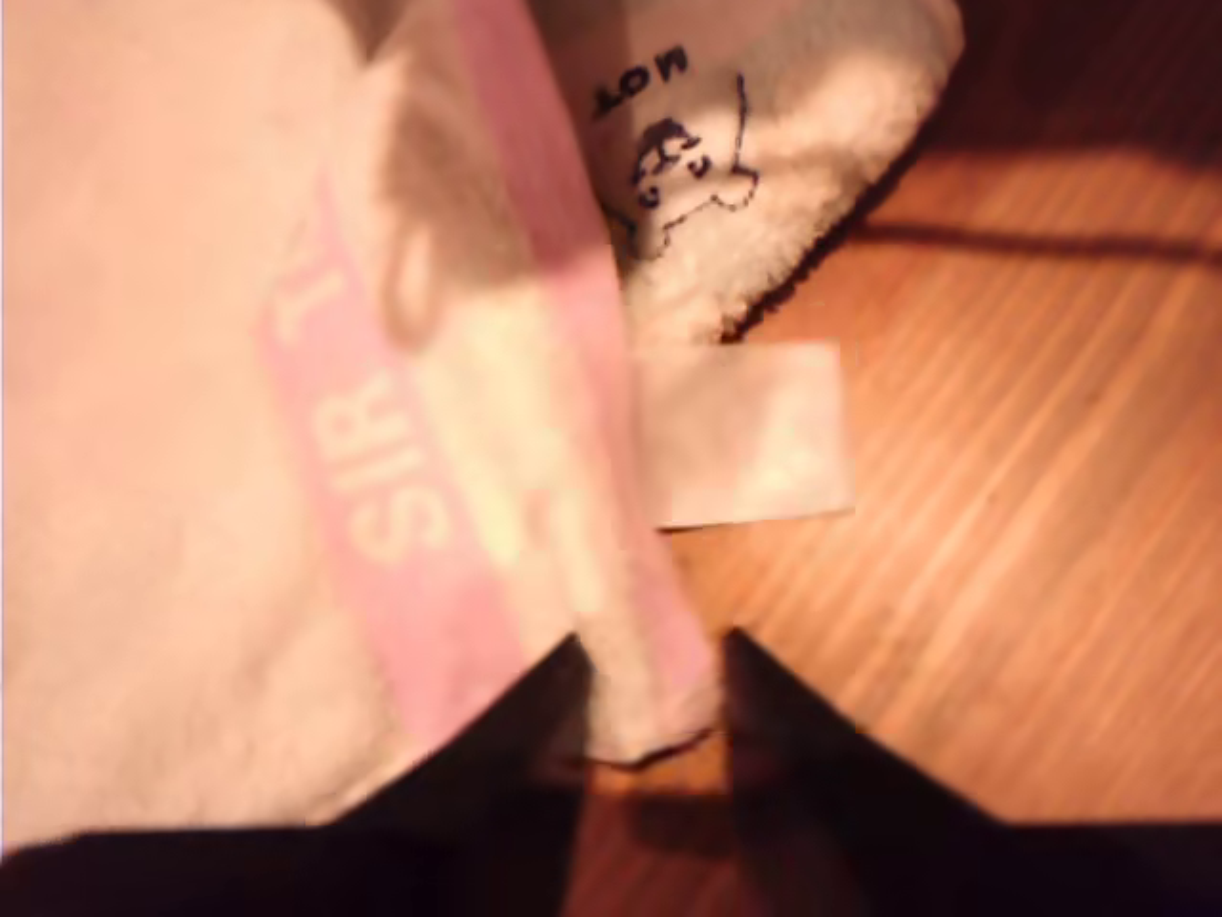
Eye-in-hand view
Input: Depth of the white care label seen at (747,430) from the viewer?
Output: 142 millimeters
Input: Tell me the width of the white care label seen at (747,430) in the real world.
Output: 33 millimeters
